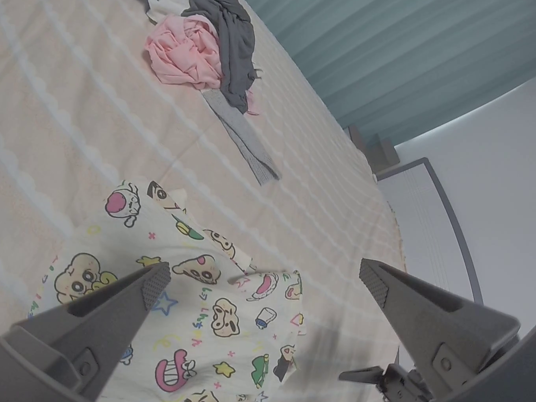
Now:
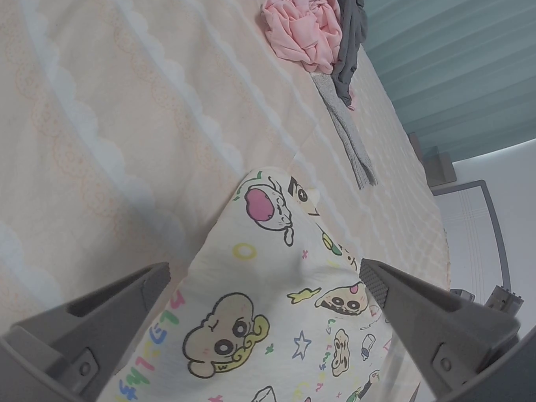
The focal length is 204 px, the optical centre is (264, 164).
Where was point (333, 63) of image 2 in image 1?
[220, 78]
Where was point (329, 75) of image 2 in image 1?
[218, 89]
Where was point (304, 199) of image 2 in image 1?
[163, 197]
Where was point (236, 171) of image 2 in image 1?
[112, 182]
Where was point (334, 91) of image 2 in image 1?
[225, 102]
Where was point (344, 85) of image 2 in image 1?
[234, 95]
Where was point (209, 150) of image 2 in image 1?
[90, 170]
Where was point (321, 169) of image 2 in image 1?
[203, 172]
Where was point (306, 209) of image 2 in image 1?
[163, 204]
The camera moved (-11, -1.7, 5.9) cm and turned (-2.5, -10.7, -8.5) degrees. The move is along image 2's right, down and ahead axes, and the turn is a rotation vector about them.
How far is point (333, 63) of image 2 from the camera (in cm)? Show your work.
Same point in image 1: (220, 78)
Lens distortion: too large to triangulate
Depth by eye ≈ 32.7 cm
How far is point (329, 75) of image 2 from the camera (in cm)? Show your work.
Same point in image 1: (218, 89)
Lens distortion: too large to triangulate
Depth by eye ≈ 33.8 cm
